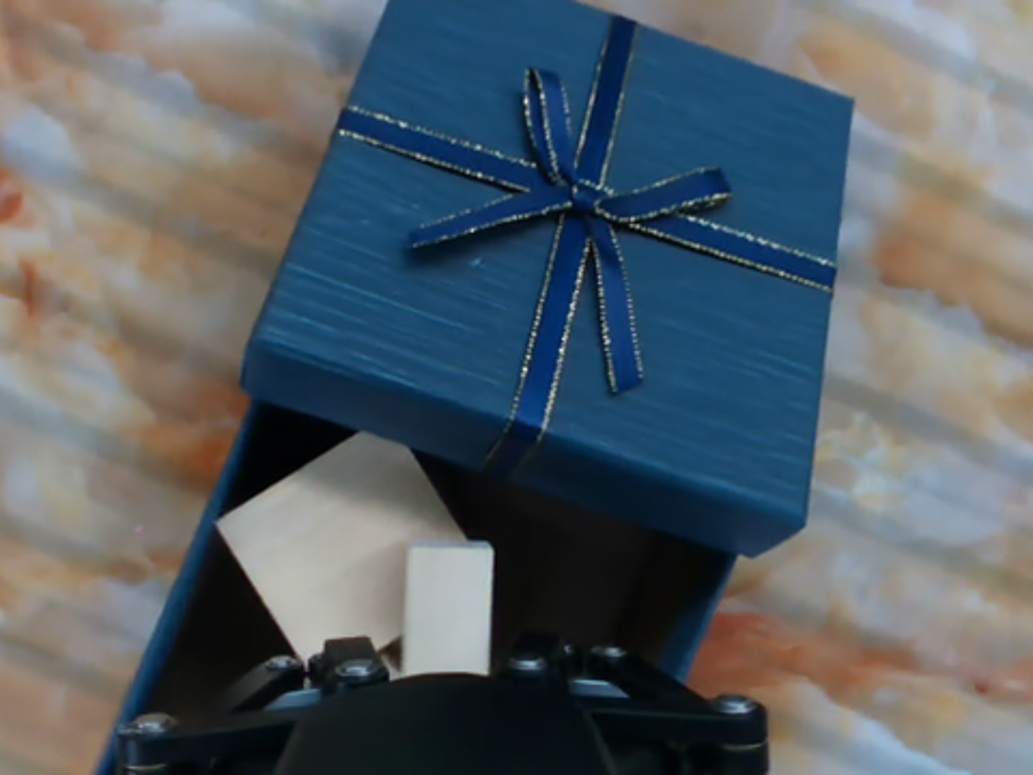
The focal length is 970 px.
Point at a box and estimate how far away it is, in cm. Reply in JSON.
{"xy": [394, 351], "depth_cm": 25.1}
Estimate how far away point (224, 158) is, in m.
0.34
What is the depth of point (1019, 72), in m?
0.34
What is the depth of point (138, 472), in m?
0.34
